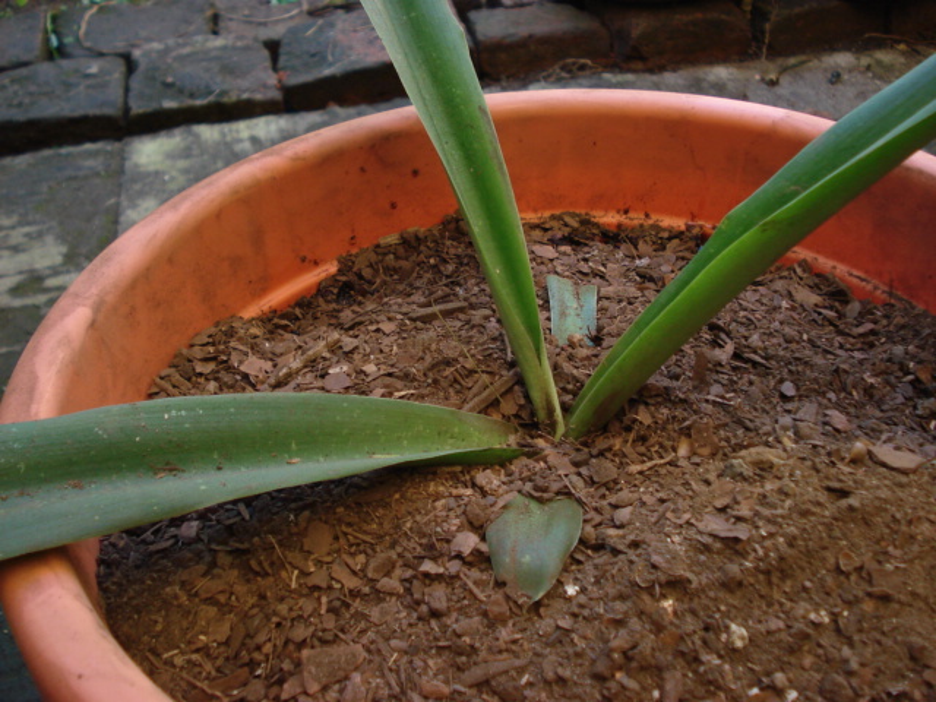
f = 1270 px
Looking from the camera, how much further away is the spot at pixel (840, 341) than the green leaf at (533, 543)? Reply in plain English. Close to 12.3 cm.
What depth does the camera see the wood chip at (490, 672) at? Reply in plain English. Estimated at 52.0 cm.
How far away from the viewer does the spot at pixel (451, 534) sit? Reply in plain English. Somewhere near 56.9 cm.
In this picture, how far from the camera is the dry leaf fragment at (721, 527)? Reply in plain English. It's 54.9 cm away.
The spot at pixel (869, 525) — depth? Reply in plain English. Its depth is about 54.6 cm.
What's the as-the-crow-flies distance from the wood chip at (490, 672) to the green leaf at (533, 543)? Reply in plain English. Roughly 6.2 cm.
